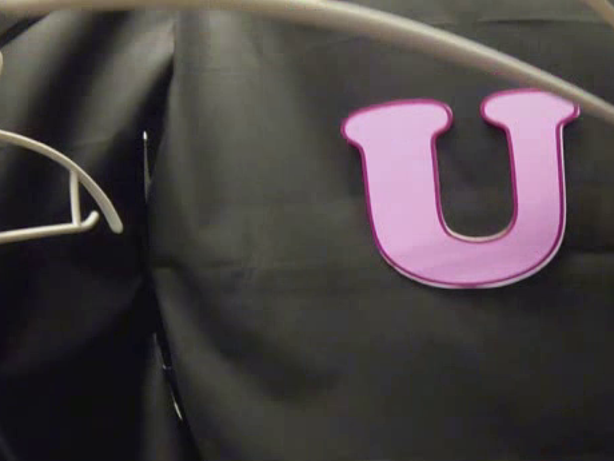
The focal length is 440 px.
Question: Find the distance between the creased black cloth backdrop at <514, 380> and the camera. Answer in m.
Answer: That's 0.460m.

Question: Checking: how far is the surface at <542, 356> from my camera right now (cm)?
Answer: That's 44.7cm.

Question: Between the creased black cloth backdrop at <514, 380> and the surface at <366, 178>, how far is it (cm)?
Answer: About 35.5cm.

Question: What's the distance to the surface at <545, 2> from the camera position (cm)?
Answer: The surface at <545, 2> sits about 46.4cm away.

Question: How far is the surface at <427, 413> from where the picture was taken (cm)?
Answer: The camera is 50.1cm from the surface at <427, 413>.

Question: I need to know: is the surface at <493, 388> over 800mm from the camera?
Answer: no

